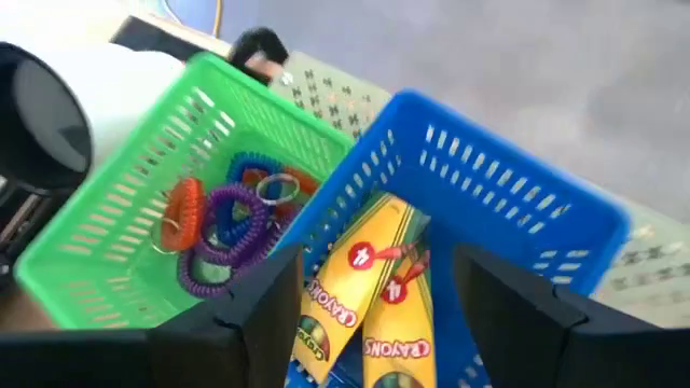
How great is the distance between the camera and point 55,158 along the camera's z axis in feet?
0.96

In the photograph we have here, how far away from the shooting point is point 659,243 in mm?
179

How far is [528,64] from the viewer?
3.953ft

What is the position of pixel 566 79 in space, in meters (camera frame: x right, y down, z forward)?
(0.723, -0.385, 1.166)

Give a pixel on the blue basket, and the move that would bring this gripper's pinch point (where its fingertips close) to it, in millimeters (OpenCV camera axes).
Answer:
(507, 205), offset (69, -12, 71)

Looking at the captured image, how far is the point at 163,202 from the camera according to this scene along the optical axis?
0.701 feet

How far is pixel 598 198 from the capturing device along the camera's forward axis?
0.452 feet

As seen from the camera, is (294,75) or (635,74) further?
(635,74)

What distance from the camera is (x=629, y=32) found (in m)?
1.17

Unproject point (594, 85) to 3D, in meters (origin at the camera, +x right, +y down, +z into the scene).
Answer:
(0.802, -0.356, 1.143)

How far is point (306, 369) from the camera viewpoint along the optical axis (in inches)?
6.69

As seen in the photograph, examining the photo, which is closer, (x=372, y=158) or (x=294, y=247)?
(x=294, y=247)

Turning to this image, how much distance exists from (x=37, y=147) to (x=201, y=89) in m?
0.20

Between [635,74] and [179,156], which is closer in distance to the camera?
[179,156]

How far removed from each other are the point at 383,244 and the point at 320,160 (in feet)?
0.19

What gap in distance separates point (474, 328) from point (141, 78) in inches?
12.47

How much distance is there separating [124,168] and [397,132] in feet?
0.49

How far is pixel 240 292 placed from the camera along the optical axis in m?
0.07
